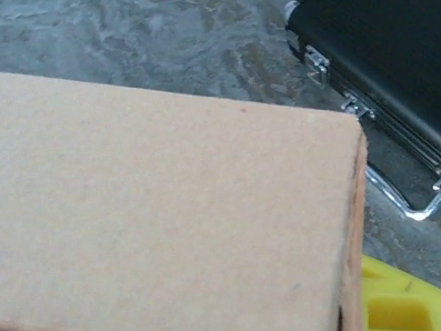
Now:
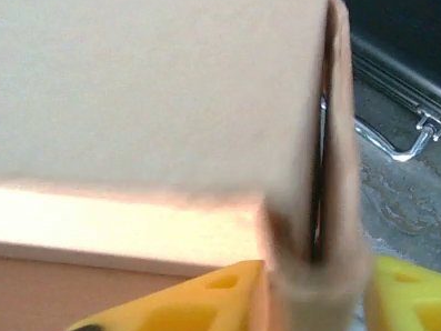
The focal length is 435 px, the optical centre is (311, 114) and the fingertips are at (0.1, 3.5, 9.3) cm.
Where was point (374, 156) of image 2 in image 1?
[388, 209]
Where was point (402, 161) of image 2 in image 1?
[416, 219]
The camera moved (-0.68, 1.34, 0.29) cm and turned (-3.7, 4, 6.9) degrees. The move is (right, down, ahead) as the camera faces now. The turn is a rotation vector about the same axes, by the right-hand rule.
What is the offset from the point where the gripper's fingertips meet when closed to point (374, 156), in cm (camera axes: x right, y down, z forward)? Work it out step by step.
In image 1: (388, 209)
Lens distortion: small, but the parallax is too slight for a reliable depth
Estimated depth: about 34.0 cm
Right of the camera = (x - centre x) * depth / focal length = (374 - 311) * 34.0 / 435 = 4.9 cm
Down from the camera = (y - centre y) * depth / focal length = (156 - 114) * 34.0 / 435 = 3.3 cm
Offset = (right, down, depth) - fingertips = (4.9, 3.3, 34.0) - (0.1, 3.5, 9.3) = (4.8, -0.2, 24.7) cm
Is that point where the fingertips would close? no
